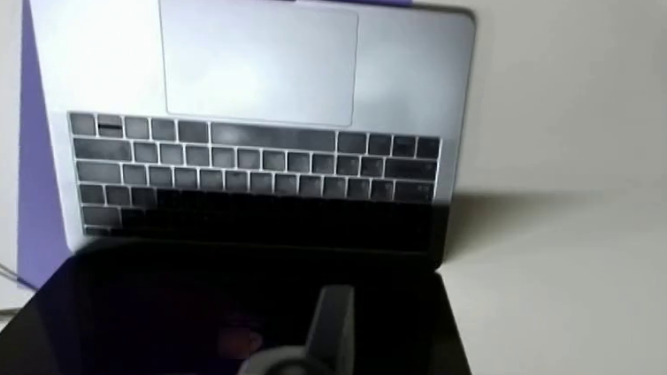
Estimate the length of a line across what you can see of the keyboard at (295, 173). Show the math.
True size ≈ 27.7 cm
Opposite edges: (76, 173), (437, 173)
Size in the image = 437 − 76 = 361 px
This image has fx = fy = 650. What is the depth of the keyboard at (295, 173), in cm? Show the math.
Distance from the camera = focal length × true size / size in the image = 650 × 27.7 / 361 = 49.9 cm
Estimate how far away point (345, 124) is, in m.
0.497
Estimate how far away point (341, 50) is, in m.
0.474
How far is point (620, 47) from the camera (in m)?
0.496
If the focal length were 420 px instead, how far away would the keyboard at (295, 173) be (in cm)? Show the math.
Distance from the camera = focal length × true size / size in the image = 420 × 27.7 / 361 = 32.2 cm
